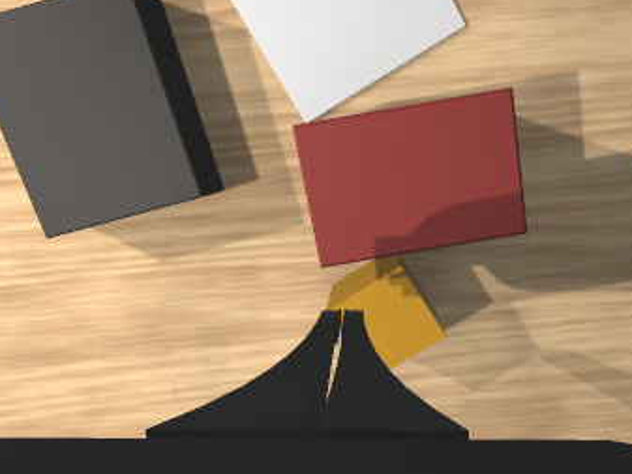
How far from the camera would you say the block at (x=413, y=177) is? About 0.151 metres.
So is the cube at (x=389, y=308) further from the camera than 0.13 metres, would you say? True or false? True
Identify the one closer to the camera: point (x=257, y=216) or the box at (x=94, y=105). The box at (x=94, y=105) is closer to the camera.
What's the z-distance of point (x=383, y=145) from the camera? Roughly 0.150 metres.
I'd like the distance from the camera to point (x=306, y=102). 0.200 metres.
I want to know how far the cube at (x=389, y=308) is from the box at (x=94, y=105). Best guess: 0.142 metres.
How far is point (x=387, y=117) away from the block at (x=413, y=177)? Roughly 0.023 metres in a straight line.
